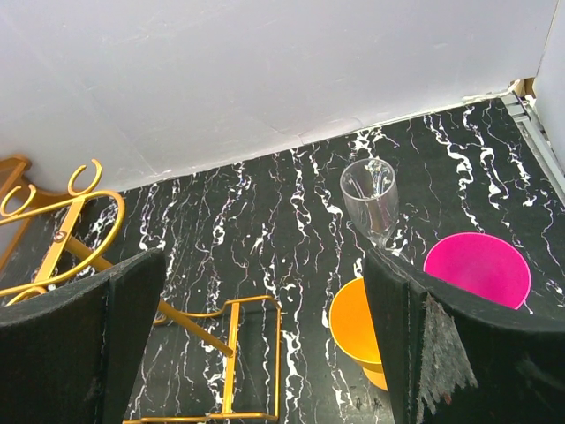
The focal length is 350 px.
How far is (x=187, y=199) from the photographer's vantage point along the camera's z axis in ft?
2.403

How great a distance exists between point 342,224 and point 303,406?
27.3 cm

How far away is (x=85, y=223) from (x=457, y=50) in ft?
2.764

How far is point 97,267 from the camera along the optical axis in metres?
0.262

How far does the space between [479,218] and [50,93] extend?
2.552 feet

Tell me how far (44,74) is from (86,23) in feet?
0.478

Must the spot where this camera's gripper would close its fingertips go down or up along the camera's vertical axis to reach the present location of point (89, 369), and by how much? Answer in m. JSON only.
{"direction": "down", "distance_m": 0.022}

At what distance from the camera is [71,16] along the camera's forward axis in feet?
1.782

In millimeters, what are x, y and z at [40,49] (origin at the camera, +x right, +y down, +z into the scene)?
(-414, -283, 585)

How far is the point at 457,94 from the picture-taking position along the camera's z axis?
63.7 centimetres

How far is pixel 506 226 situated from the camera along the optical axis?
479 millimetres

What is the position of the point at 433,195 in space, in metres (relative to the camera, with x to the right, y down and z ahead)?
(0.236, -0.031, 0.545)

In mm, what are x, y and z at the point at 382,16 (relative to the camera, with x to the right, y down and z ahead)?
(155, -309, 535)

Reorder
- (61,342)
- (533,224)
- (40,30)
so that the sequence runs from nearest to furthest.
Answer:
(61,342) → (533,224) → (40,30)

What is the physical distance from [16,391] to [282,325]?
0.466 meters

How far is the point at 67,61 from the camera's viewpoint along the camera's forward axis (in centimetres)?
60.1

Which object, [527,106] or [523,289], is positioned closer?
[523,289]

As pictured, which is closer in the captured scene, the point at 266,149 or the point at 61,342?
the point at 61,342

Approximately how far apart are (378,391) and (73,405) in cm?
41.5

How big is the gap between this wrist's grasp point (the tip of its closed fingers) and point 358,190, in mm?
242

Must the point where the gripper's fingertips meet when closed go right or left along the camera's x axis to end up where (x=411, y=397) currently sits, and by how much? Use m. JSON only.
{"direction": "right", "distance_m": 0.045}

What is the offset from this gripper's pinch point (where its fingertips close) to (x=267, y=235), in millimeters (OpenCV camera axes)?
(-20, 18, 460)

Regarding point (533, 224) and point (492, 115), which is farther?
point (492, 115)

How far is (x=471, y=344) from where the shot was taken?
0.070 meters

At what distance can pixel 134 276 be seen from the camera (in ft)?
0.377

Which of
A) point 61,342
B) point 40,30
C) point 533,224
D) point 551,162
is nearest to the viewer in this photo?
point 61,342

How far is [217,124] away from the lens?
2.294 feet
